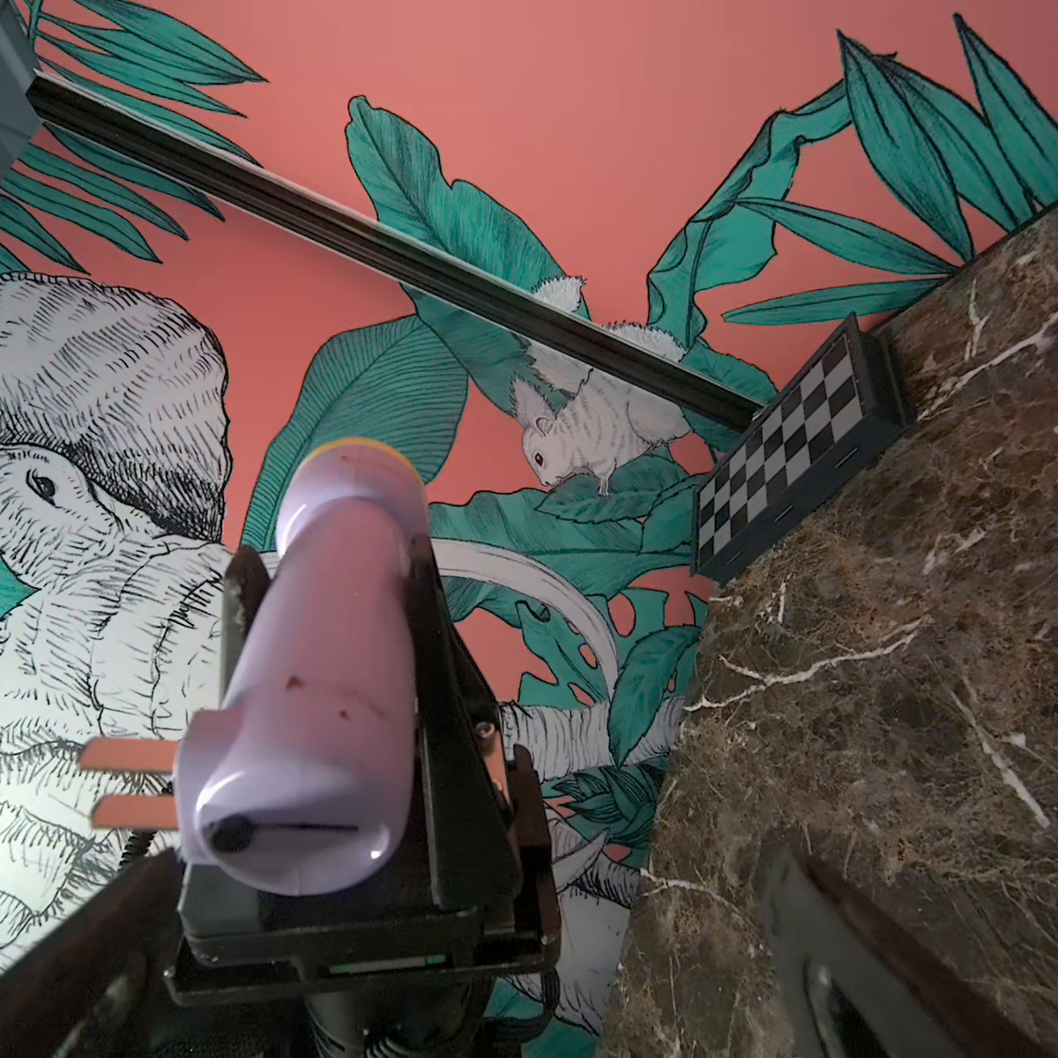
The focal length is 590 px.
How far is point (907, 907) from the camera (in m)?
0.331
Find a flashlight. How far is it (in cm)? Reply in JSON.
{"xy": [327, 659], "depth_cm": 10.8}
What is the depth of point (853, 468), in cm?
49.7
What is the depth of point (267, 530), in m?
0.663
